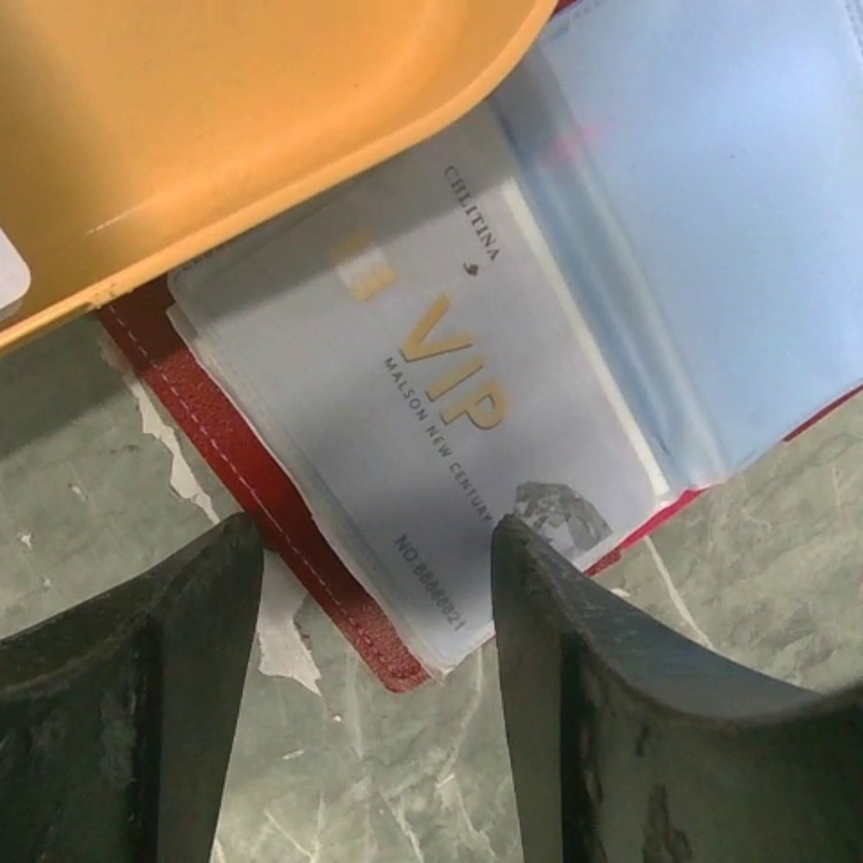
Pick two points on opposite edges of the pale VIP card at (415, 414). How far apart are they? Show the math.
Actual span ≈ 6.1 cm
Opposite edges: (296, 479), (584, 324)
Apparent span = sqrt((584 - 296)^2 + (479 - 324)^2) = 327 px
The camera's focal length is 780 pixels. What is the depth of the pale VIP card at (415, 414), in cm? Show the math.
Distance from the camera = focal length * actual span / apparent span = 780 * 6.1 / 327 = 14.6 cm
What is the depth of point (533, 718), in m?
0.101
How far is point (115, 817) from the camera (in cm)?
7.8
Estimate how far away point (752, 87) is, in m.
0.136
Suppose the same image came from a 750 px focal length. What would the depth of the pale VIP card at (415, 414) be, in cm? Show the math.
Distance from the camera = focal length * actual span / apparent span = 750 * 6.1 / 327 = 14.0 cm
